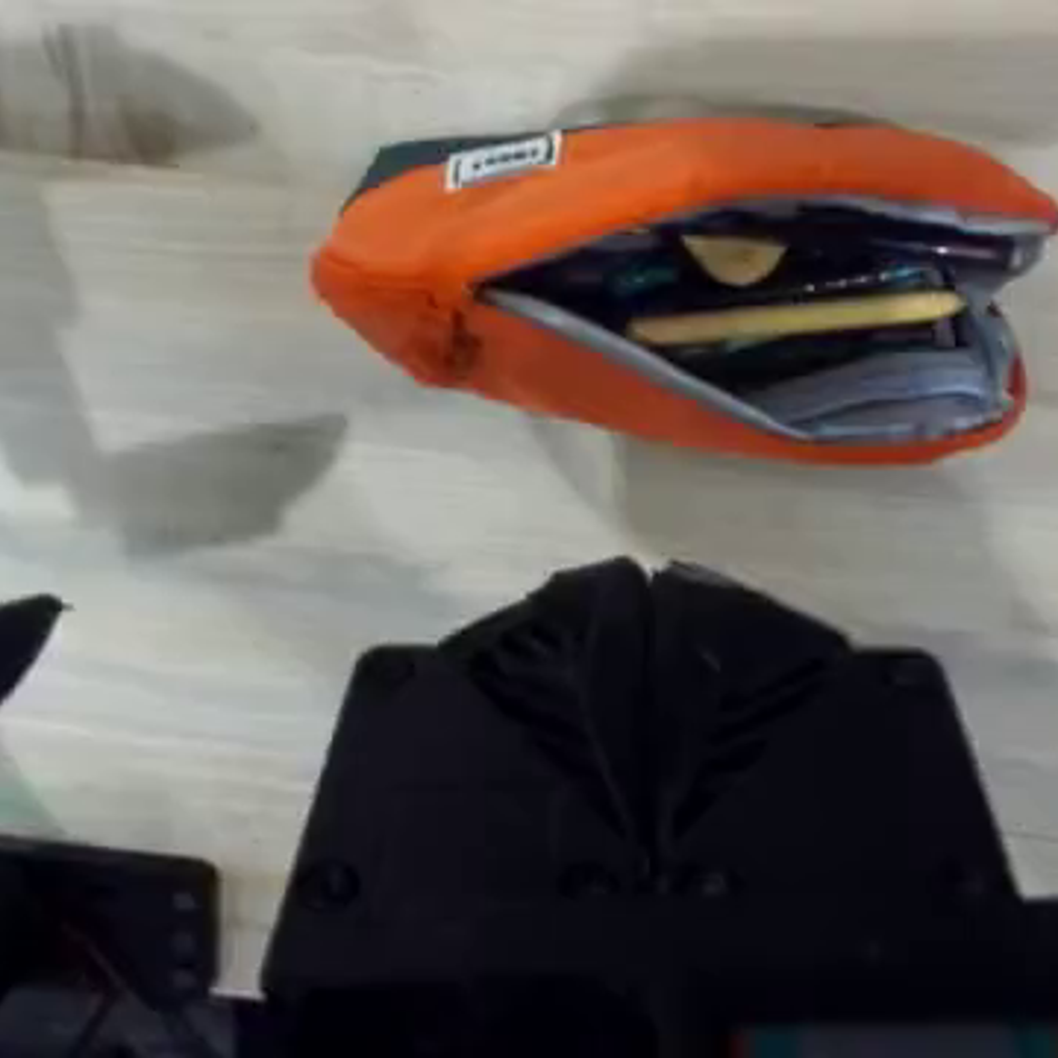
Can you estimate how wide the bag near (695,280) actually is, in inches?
Best guess: 3.8in.
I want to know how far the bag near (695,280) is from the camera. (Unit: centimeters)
35.5cm from the camera.
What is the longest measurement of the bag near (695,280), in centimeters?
21.4cm, roughly.
